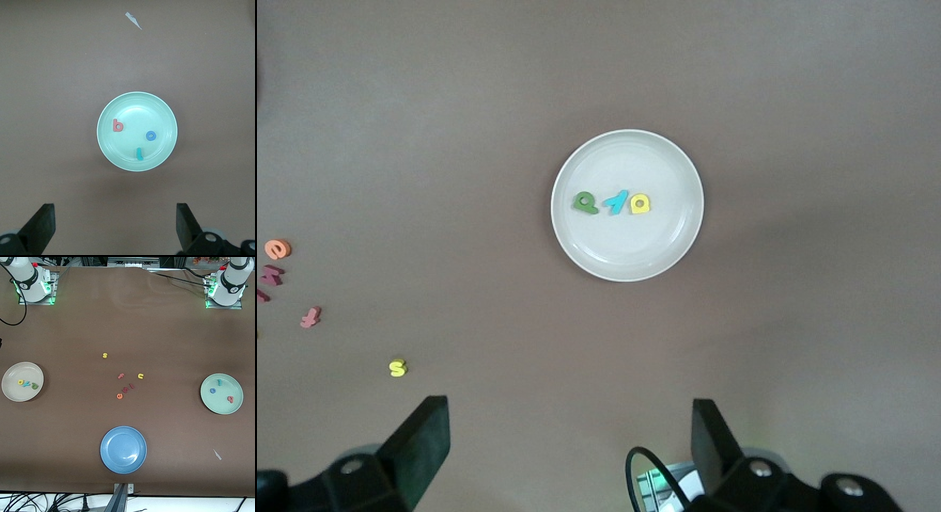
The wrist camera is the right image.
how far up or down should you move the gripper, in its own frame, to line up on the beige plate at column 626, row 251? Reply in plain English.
Just 2.2 cm up.
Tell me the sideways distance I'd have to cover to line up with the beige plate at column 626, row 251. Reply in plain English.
Approximately 4.8 cm to the right.
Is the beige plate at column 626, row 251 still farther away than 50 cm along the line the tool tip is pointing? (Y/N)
N.
